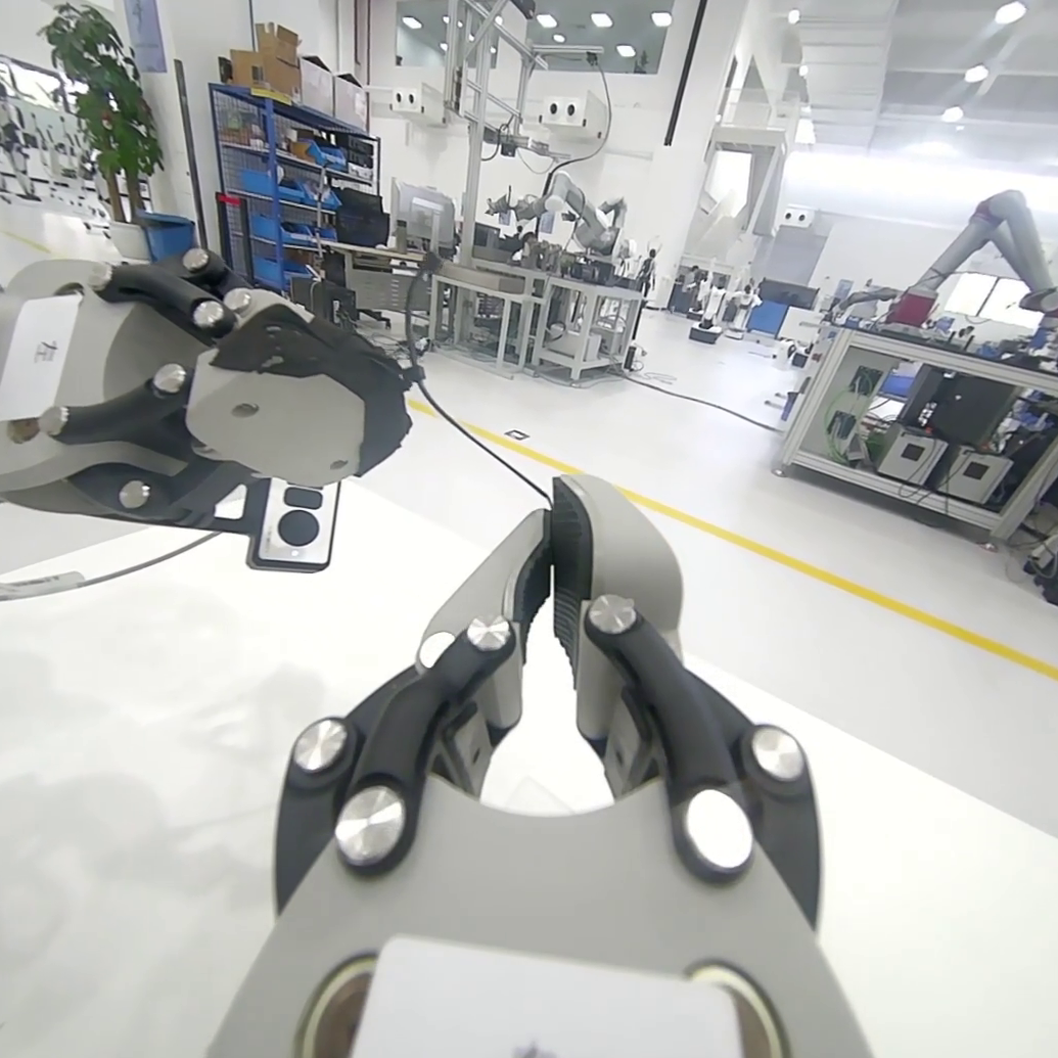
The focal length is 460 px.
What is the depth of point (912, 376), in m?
2.96
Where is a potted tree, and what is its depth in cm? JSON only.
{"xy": [88, 50], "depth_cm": 351.6}
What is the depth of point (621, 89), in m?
5.04
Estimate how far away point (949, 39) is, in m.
4.09
